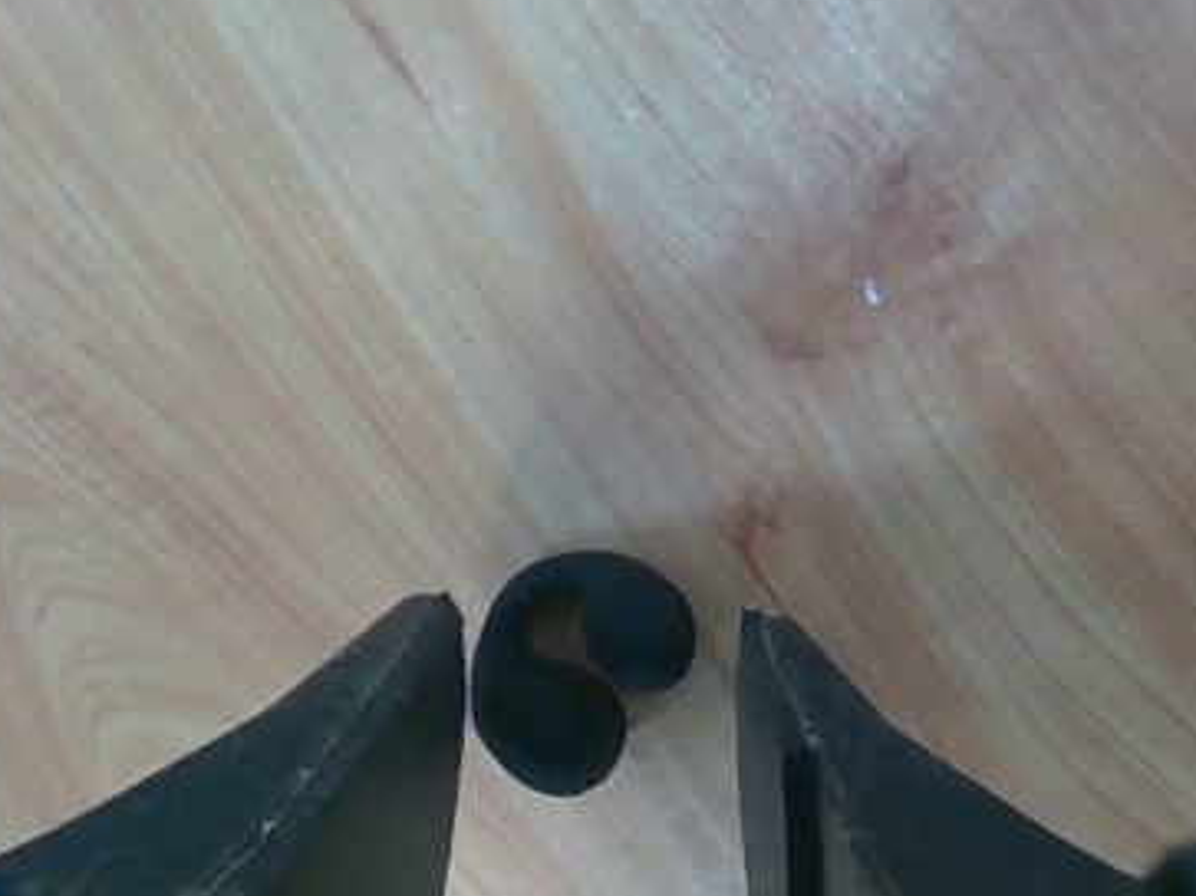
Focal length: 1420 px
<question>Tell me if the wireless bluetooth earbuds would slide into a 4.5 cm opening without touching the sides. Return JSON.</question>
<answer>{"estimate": true}</answer>
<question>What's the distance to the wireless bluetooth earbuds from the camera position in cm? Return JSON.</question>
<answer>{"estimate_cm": 15.4}</answer>
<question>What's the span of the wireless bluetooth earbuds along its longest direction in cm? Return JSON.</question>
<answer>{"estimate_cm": 2.7}</answer>
